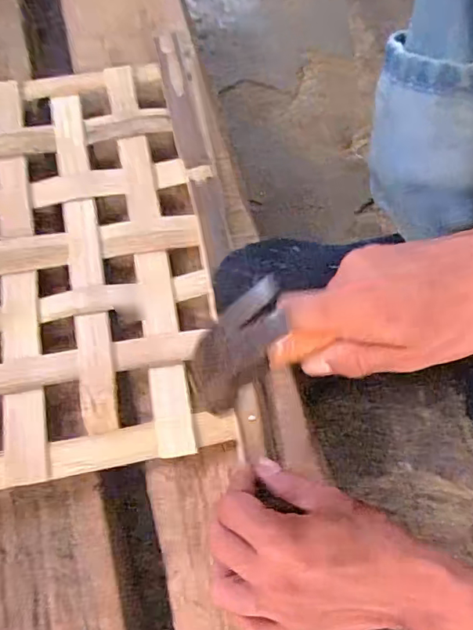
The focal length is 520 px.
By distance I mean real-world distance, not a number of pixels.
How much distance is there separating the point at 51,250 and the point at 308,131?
279 millimetres

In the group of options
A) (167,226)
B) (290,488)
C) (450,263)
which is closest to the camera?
(450,263)

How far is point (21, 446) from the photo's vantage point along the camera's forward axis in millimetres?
345

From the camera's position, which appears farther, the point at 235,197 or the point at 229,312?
the point at 235,197

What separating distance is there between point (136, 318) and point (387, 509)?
238 millimetres

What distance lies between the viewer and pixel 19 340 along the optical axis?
0.381 meters

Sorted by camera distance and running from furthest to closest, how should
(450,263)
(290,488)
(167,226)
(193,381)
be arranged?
(167,226)
(193,381)
(290,488)
(450,263)

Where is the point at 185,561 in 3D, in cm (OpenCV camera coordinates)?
(-3.2, 15.8, 31.9)

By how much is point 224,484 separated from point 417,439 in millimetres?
164

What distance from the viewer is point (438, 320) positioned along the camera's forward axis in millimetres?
244

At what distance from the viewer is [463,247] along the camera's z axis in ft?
0.825

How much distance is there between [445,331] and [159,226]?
0.251m

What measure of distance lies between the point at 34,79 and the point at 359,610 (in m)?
0.496

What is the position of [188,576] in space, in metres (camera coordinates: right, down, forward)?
(-0.030, 0.165, 0.314)

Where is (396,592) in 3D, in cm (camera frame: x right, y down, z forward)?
(8.5, 14.7, 25.6)

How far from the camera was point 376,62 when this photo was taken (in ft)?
1.920

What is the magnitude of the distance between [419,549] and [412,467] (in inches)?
5.20

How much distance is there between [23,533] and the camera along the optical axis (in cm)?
33.6

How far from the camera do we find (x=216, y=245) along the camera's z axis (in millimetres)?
401

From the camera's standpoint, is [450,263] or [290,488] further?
[290,488]

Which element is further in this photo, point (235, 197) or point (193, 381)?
point (235, 197)

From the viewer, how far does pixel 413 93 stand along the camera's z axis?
0.312 meters

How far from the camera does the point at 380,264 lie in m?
0.260
